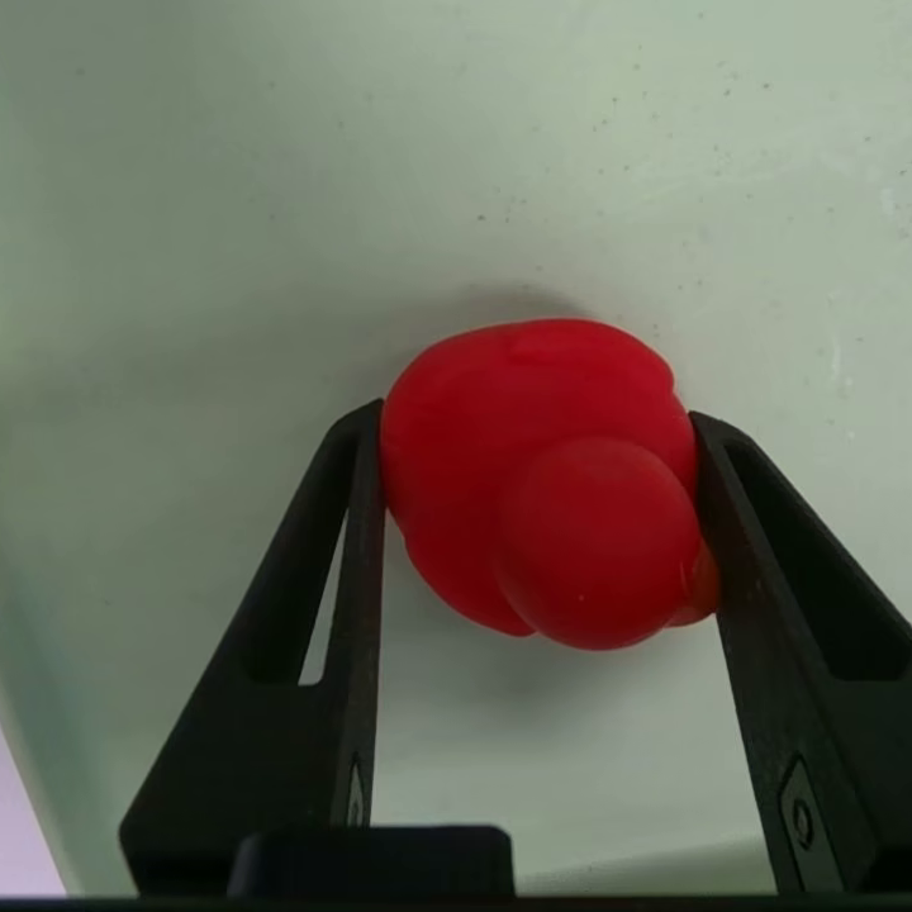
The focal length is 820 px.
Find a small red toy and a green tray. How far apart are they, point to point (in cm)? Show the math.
Small red toy: pixel (546, 481), depth ≈ 10.7 cm
Green tray: pixel (799, 190), depth ≈ 12.1 cm
Offset across the image ≈ 5.8 cm
Depth offset = 12.1 - 10.7 = 1.4 cm
Total distance = √(offset across the image² + depth offset²) = √(5.8² + 1.4²) = 6.0 cm
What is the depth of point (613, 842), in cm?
14.9
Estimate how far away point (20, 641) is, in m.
0.14
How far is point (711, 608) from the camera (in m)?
0.11
